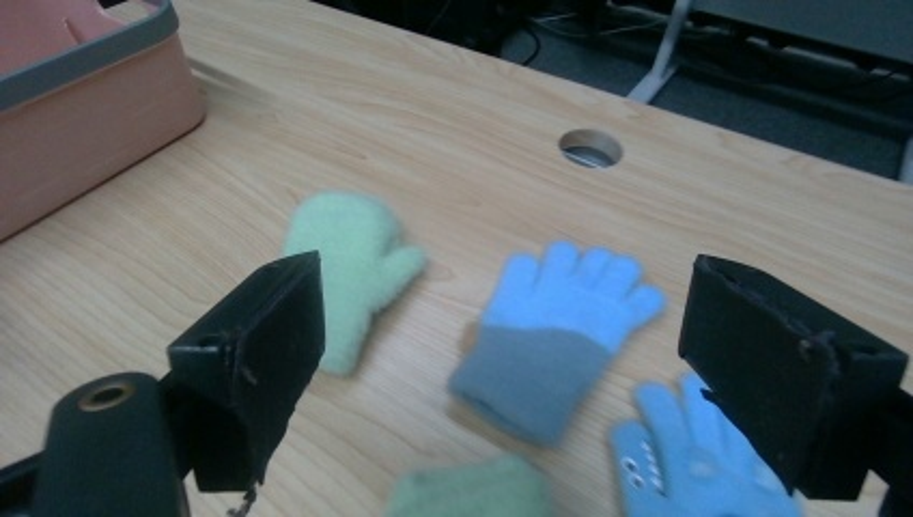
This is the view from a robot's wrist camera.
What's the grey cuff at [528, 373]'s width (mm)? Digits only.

56

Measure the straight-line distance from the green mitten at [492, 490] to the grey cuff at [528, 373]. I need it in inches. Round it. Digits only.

2

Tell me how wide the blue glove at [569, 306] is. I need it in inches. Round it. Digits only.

3

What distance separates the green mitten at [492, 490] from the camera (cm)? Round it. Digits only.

18

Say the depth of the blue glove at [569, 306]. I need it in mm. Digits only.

255

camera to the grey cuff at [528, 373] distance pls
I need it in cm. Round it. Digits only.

22

